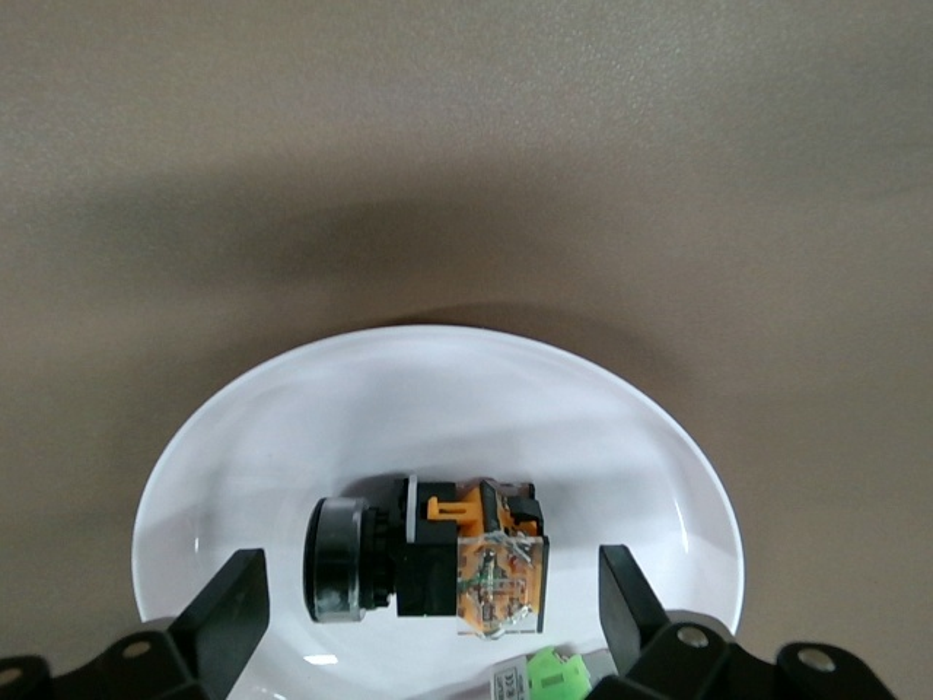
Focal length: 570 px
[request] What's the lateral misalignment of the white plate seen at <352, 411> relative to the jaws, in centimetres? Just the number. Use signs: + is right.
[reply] -2.3
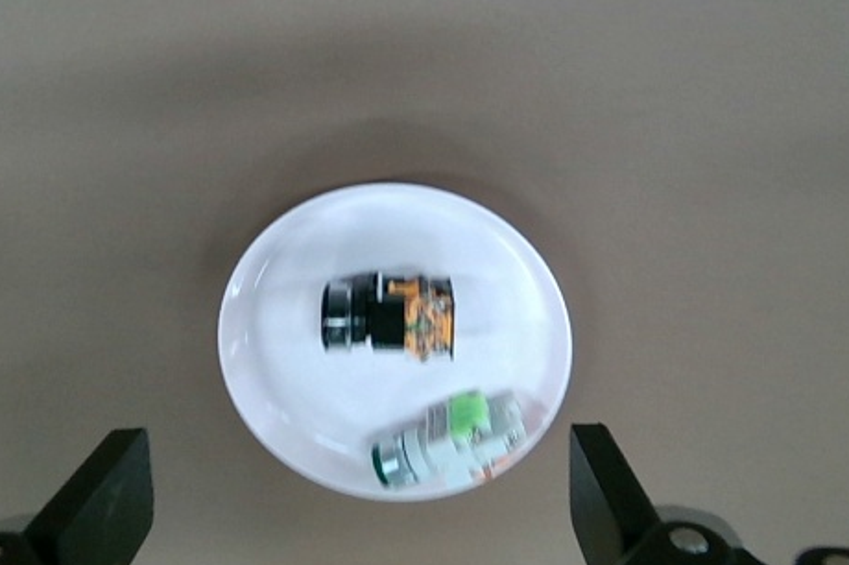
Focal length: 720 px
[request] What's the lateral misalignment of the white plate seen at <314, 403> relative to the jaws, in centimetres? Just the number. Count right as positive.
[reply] -3.8
